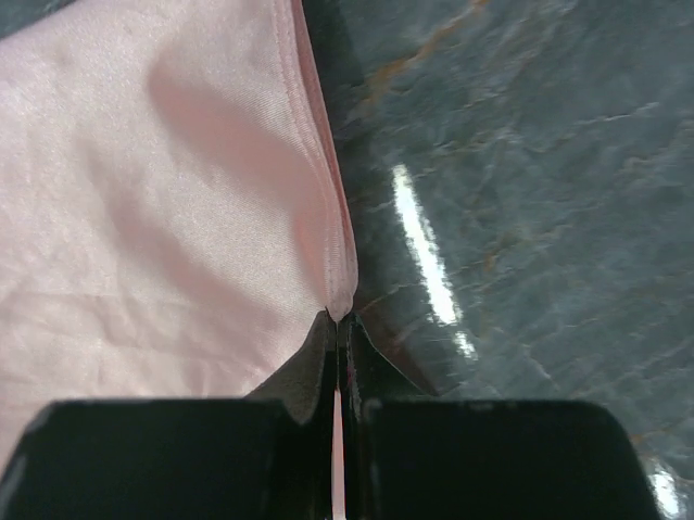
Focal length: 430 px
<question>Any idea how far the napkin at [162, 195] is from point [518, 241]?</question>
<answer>15.0cm</answer>
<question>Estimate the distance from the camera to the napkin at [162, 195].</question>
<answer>17.1cm</answer>
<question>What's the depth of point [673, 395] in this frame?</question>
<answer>20.2cm</answer>
